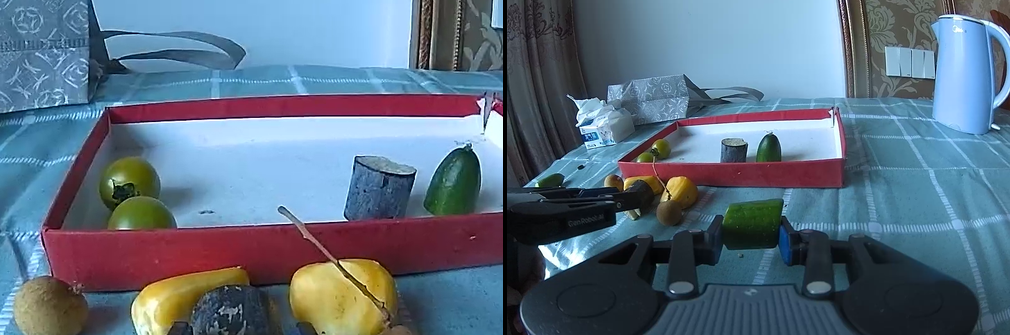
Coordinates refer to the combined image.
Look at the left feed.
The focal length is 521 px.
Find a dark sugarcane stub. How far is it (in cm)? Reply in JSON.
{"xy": [378, 187], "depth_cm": 26.8}
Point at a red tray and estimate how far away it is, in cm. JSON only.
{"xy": [248, 248], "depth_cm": 22.4}
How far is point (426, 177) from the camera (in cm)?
33.5
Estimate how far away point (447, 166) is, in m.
0.280
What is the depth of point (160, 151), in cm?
37.6
